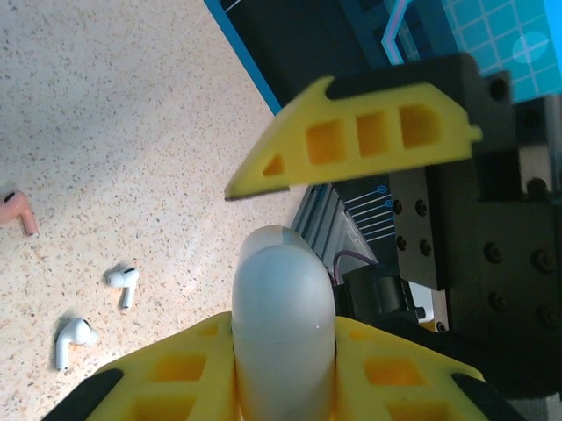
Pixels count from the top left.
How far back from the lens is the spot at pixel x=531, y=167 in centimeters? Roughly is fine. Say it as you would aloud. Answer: Ten centimetres
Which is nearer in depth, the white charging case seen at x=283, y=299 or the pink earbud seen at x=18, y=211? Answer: The white charging case
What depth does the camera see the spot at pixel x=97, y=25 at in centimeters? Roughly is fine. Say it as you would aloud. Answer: Thirty-four centimetres
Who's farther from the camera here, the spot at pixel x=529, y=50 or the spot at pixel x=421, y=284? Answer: The spot at pixel x=529, y=50
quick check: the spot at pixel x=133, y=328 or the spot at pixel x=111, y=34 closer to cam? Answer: The spot at pixel x=133, y=328
